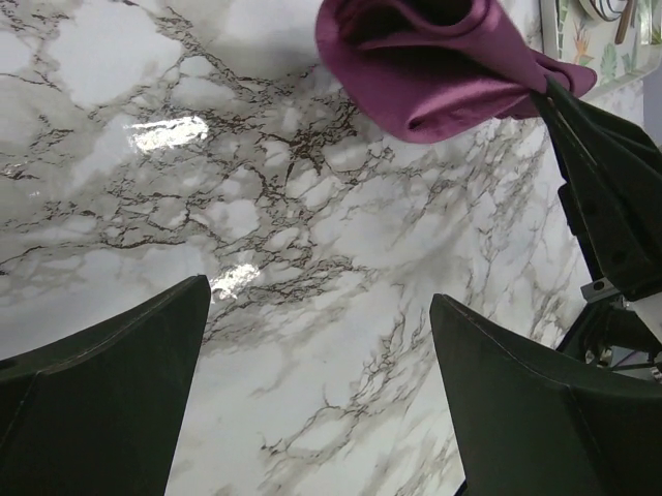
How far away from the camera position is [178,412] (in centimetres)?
12.5

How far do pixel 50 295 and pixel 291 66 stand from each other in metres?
0.18

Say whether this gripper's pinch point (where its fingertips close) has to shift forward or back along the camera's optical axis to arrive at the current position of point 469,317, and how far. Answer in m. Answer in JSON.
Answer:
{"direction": "back", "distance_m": 0.035}

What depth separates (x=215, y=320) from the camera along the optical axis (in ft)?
0.74

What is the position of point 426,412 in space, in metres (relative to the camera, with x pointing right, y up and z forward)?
(0.085, -0.146, 0.369)

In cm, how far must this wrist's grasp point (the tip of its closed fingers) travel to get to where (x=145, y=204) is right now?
10.7

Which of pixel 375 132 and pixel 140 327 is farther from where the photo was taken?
pixel 375 132

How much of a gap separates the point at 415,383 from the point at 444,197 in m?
0.17

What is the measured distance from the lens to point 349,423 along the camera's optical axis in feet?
1.00

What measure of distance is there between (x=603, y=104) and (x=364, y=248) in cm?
52.2

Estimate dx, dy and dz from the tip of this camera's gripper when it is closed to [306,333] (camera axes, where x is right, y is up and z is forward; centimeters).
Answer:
(-1.2, -3.5, 12.0)

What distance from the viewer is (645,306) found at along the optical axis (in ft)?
0.72

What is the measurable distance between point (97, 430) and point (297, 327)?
7.24 inches

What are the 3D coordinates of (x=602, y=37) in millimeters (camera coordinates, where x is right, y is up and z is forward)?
(362, 290, 540)

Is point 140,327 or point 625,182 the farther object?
point 625,182

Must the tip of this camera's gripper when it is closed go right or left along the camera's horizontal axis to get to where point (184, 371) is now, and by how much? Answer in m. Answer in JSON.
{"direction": "left", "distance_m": 0.041}

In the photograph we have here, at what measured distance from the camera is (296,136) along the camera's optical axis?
0.819 ft

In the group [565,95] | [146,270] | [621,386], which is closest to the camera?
[621,386]

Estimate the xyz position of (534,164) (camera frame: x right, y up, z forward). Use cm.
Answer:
(23.0, 10.1, 46.2)

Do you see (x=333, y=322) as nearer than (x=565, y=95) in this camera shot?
No

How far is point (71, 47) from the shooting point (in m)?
0.17

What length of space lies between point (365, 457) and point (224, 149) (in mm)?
255

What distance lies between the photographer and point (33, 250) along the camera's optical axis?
170 millimetres

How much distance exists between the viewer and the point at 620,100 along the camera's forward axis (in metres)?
0.64

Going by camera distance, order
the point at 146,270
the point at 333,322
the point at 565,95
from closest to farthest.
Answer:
the point at 146,270 < the point at 565,95 < the point at 333,322

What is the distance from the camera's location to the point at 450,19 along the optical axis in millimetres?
166

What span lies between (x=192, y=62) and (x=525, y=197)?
0.38 m
